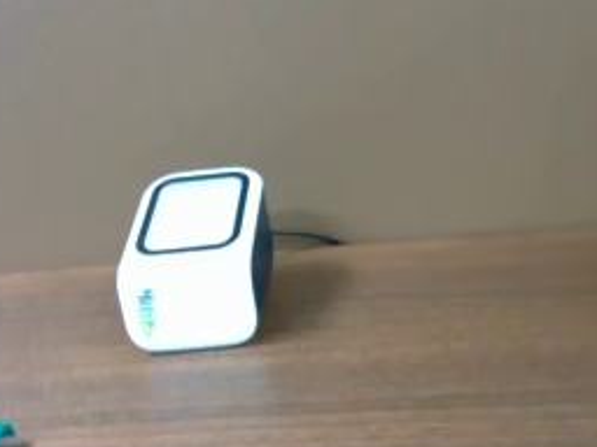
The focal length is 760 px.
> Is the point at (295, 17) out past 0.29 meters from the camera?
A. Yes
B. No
A.
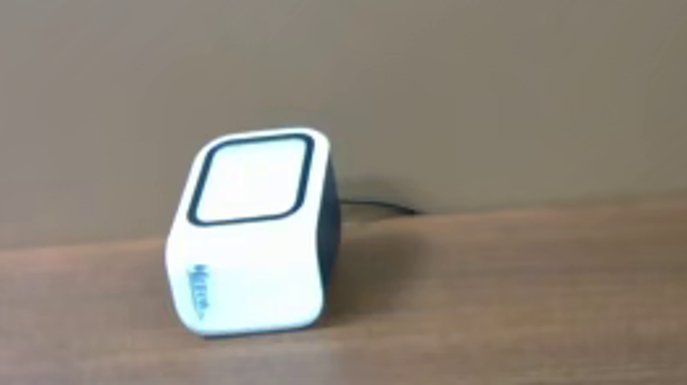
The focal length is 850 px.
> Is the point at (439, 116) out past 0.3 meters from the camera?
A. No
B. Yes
B.
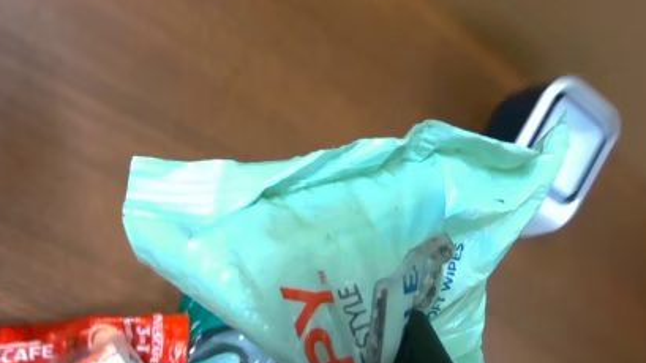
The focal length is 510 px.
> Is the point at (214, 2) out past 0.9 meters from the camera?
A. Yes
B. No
B.
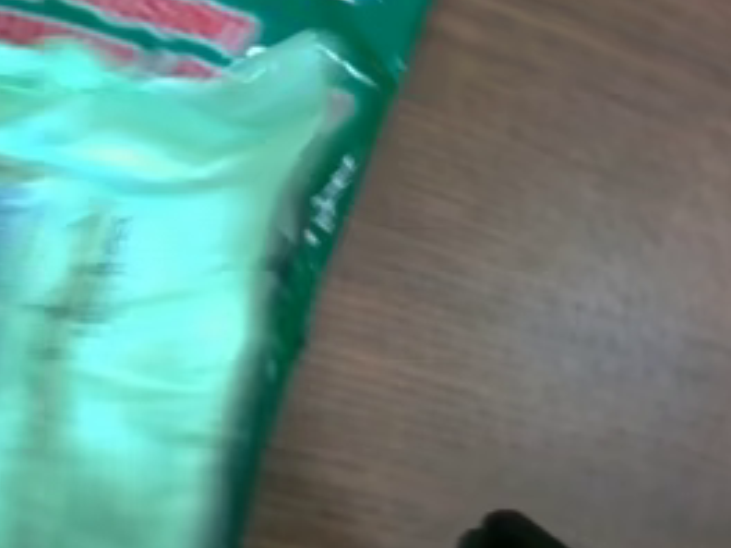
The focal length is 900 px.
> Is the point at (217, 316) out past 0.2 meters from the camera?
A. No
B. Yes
A.
